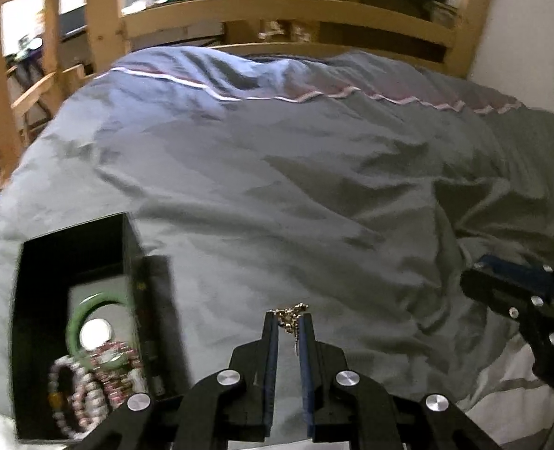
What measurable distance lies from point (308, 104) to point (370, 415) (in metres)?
0.473

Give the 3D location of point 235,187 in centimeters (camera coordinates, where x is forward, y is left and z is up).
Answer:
(30.8, 4.5, 4.1)

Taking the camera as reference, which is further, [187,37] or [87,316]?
[187,37]

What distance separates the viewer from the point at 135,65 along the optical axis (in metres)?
0.402

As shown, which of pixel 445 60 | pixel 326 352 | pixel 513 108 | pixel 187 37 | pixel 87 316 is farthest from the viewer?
pixel 187 37

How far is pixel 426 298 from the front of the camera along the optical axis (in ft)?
0.803

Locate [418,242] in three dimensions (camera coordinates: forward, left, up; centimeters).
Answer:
(27.3, -14.7, -1.6)

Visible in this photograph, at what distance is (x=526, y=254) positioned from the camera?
258 millimetres

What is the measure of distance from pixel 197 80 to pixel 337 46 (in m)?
0.476

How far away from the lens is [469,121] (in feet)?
1.506

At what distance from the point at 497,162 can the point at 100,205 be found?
597 mm

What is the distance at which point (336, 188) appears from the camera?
12.40 inches

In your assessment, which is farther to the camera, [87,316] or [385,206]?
[385,206]

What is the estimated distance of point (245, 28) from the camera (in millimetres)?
1424

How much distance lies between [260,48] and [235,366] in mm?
785

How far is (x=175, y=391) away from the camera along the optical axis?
18.2 cm

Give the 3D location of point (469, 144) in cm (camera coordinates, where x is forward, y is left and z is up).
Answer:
(39.7, -32.2, 14.7)

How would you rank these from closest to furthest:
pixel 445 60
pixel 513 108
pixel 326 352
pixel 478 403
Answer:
pixel 326 352 < pixel 478 403 < pixel 513 108 < pixel 445 60

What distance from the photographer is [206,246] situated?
0.883 ft

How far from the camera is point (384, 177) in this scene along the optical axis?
1.090 feet

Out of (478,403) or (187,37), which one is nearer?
(478,403)

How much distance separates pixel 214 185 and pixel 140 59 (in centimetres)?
34.2

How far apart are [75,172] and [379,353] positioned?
14.90 inches
